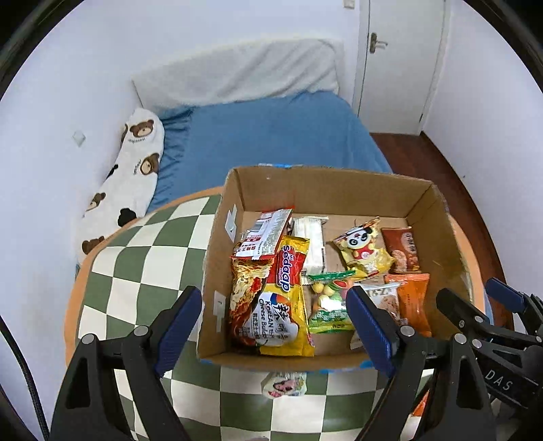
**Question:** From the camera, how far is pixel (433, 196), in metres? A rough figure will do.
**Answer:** 0.27

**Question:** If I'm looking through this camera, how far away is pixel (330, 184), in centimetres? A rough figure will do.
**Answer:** 30

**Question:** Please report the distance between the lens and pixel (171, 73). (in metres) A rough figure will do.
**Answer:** 1.02

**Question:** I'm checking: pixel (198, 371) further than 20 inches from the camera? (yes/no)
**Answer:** No

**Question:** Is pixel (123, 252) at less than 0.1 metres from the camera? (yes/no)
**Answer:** No

